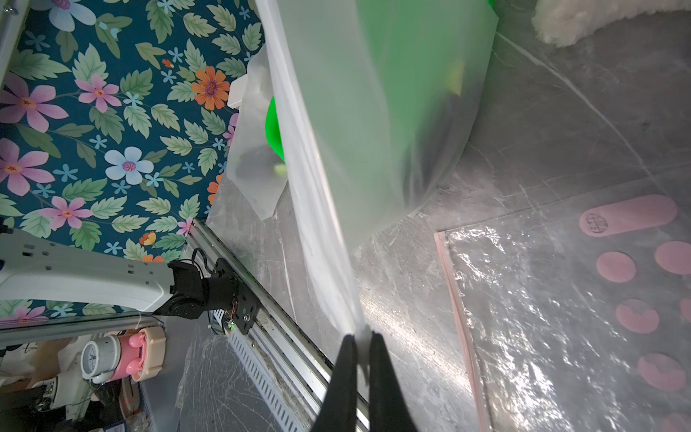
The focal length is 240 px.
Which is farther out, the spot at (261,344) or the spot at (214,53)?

spot at (214,53)

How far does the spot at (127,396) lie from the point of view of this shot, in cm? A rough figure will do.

72

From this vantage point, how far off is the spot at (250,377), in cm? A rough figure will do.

48

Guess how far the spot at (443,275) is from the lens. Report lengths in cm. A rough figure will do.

31

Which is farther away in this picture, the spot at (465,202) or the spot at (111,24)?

spot at (111,24)

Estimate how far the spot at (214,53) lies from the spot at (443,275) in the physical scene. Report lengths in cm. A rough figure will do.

76

